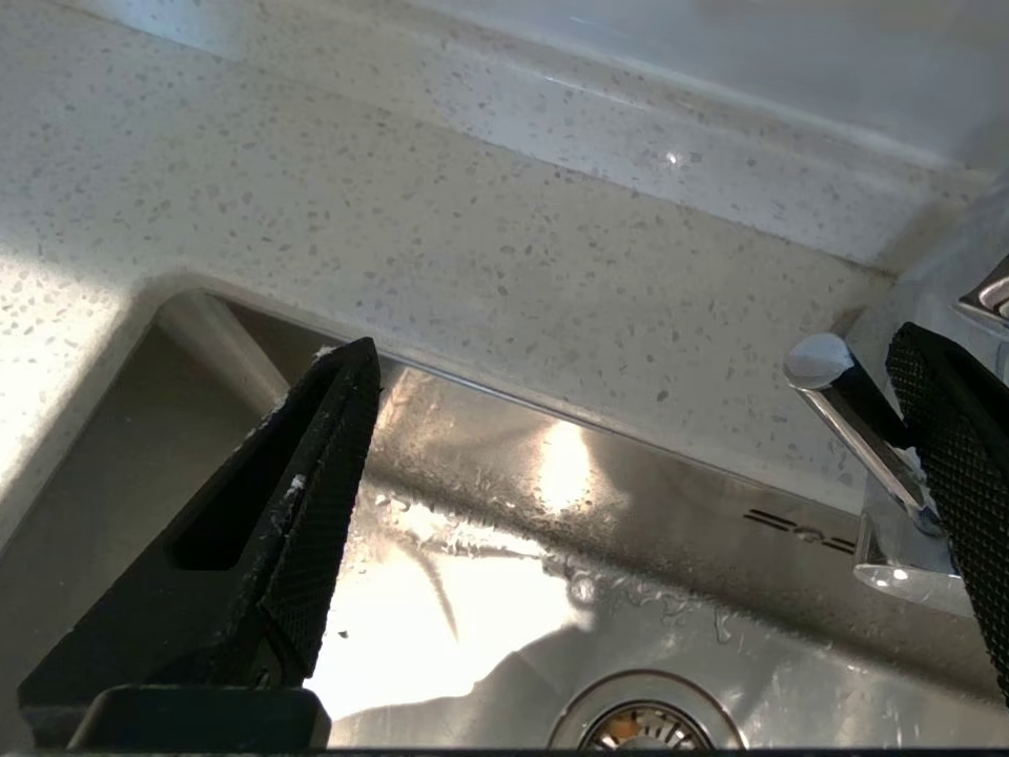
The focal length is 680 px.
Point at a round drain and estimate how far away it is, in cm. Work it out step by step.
Location: (644, 711)
Edges: (564, 711), (721, 711)
Apparent size = 721 - 564 = 157 px
Actual size ≈ 9.9 cm
Depth = focal length × actual size / apparent size = 680 × 9.9 / 157 = 42.9 cm
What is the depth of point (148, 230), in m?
0.25
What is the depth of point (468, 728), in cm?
41.1
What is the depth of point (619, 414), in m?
0.26
